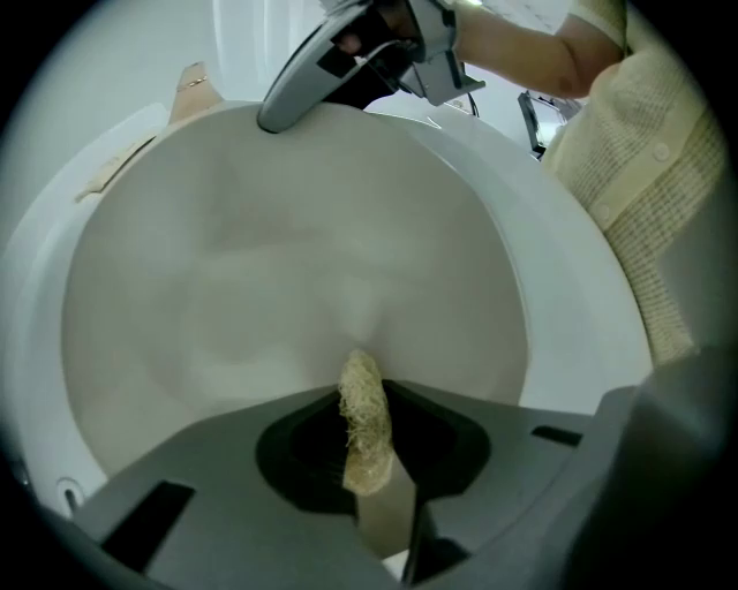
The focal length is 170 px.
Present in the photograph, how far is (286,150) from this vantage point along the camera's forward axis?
11.7 cm

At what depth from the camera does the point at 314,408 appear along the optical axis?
0.226ft

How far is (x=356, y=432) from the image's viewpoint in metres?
0.08

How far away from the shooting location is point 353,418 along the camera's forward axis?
0.274 feet

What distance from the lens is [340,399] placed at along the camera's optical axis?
87mm

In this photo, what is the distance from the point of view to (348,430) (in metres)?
0.08

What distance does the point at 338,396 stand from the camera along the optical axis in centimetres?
8.7

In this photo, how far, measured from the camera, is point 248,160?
11.1cm

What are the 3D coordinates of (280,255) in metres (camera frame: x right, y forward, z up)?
(-0.073, 0.134, 0.033)

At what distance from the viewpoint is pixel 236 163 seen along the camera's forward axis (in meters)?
0.11
